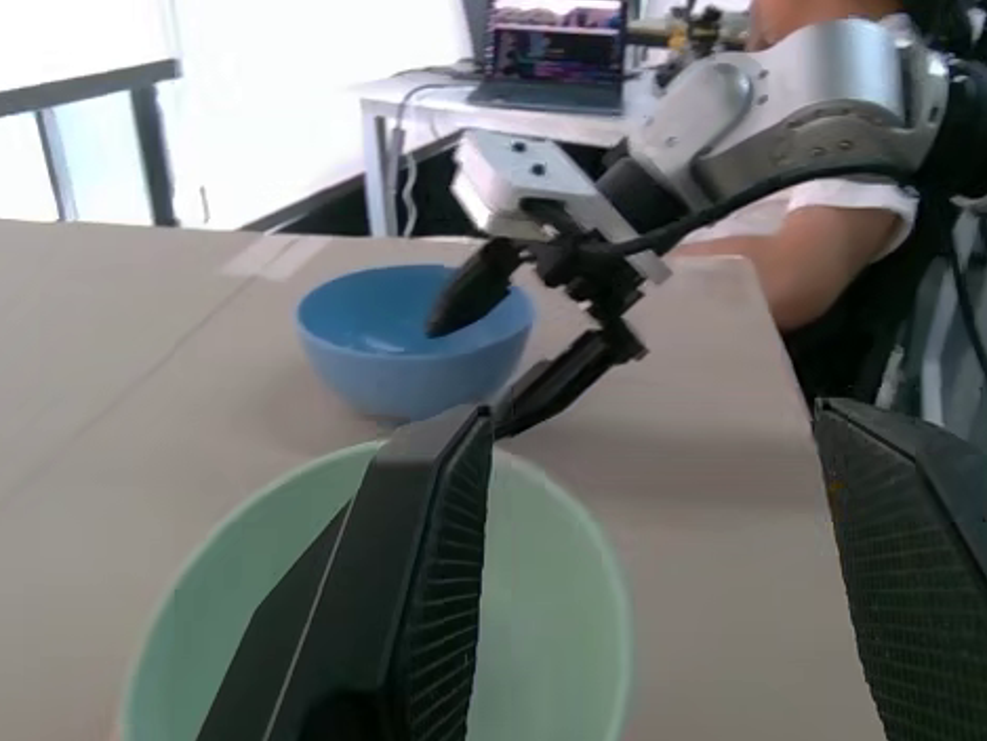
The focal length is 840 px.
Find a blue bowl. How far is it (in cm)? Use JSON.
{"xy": [426, 384], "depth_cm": 43.3}
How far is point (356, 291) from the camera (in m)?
0.523
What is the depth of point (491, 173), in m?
0.339
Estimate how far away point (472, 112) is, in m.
1.410
